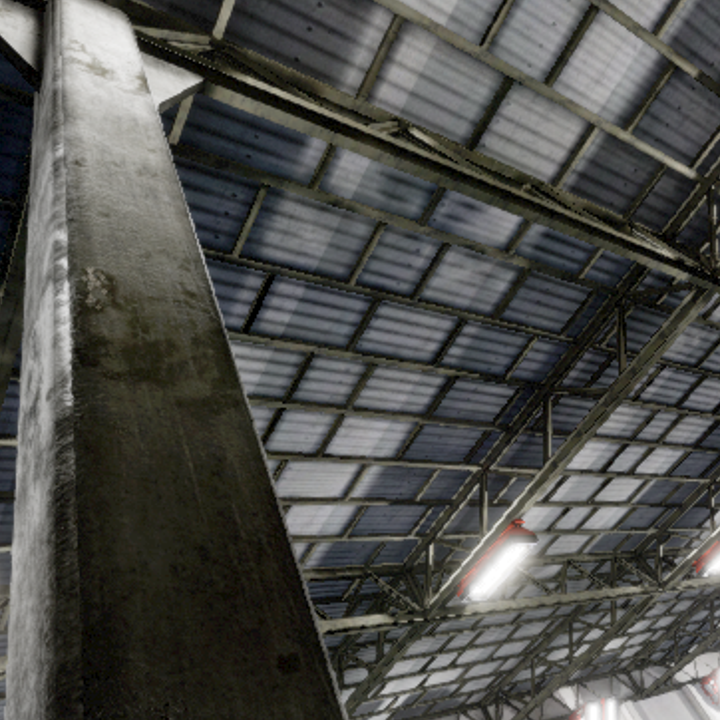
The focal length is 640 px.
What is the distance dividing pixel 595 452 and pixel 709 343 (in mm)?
2930

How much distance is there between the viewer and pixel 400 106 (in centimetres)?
617

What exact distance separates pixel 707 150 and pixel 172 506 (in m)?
8.77

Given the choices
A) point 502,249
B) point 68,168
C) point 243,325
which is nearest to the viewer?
point 68,168

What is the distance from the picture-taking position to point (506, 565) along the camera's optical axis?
417 inches

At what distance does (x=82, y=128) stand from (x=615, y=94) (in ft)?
21.1

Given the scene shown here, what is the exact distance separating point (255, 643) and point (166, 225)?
4.52 feet

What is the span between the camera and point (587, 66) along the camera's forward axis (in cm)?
657

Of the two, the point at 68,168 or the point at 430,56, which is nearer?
the point at 68,168

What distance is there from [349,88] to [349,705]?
12115 mm

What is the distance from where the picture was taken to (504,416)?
34.1 feet

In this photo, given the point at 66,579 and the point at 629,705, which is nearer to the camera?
the point at 66,579

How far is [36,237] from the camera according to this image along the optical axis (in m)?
2.06

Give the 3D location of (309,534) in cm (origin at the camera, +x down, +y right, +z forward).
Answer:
(282, -81, 1065)

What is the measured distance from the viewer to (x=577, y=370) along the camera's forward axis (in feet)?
33.7

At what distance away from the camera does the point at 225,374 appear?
158 cm

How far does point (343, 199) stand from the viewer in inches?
259

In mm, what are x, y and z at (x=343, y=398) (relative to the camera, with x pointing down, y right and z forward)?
(503, -212, 8742)

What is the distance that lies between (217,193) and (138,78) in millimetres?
3154

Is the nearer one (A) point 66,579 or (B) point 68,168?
(A) point 66,579

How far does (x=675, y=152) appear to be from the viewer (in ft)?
25.6

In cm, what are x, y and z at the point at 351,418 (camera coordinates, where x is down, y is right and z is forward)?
(80, -11, 908)

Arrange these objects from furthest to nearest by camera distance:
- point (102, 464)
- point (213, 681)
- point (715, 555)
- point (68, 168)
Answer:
point (715, 555)
point (68, 168)
point (102, 464)
point (213, 681)
